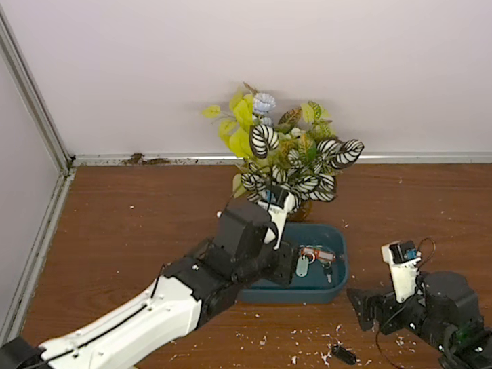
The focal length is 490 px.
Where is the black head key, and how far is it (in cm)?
(341, 353), 90.9 cm
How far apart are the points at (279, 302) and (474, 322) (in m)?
0.415
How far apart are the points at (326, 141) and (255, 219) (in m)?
0.343
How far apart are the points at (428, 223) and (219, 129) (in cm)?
51.6
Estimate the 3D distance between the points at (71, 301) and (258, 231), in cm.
55.2
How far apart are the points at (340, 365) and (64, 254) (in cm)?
64.7
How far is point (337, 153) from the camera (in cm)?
93.5
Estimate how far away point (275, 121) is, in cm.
101.6
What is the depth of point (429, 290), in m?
0.668
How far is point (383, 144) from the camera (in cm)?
123.7
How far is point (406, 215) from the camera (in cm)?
114.2
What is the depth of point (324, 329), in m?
0.951
